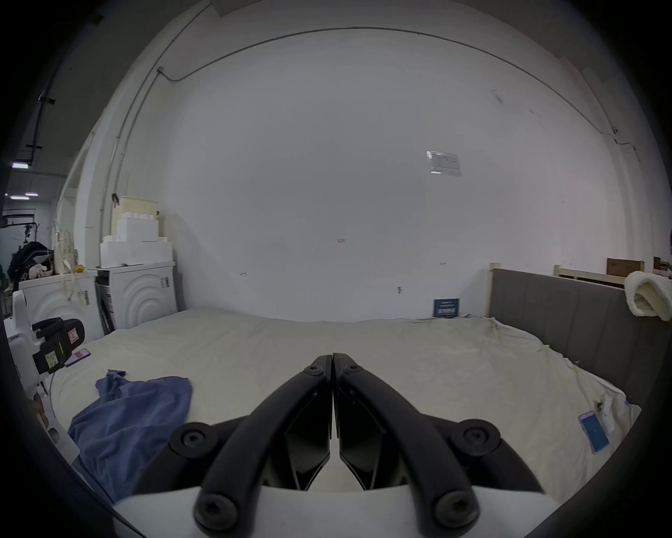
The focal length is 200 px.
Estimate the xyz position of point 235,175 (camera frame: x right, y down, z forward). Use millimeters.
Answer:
(-702, -654, 1178)

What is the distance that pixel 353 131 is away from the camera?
42.24 inches

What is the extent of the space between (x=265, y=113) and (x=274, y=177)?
569 millimetres

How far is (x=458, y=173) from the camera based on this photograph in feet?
3.36

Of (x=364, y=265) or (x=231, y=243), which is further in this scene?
(x=231, y=243)

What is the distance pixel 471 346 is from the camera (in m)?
0.66

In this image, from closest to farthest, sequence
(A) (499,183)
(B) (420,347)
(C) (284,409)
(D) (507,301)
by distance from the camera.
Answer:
(C) (284,409) → (B) (420,347) → (D) (507,301) → (A) (499,183)

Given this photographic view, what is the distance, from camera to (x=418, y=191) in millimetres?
1069

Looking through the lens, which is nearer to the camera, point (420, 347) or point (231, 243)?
point (420, 347)

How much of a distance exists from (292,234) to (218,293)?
2.289 ft

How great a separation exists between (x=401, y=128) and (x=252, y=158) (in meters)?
1.01

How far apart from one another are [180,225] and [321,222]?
1.18m

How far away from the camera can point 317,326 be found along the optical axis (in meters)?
1.04

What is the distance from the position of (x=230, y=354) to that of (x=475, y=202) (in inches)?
60.83

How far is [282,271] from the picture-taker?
119.3 centimetres

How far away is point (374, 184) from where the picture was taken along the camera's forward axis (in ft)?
3.59

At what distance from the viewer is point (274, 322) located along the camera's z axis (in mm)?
1090

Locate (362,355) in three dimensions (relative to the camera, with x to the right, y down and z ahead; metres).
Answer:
(0.099, 0.326, 0.710)

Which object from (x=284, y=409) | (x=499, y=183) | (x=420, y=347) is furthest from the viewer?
(x=499, y=183)

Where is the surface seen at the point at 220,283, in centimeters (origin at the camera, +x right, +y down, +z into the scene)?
(-82.0, 9.9, 125.5)

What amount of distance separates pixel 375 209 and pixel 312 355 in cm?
84.2

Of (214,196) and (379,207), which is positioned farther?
(214,196)

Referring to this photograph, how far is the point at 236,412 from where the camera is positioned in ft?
1.23
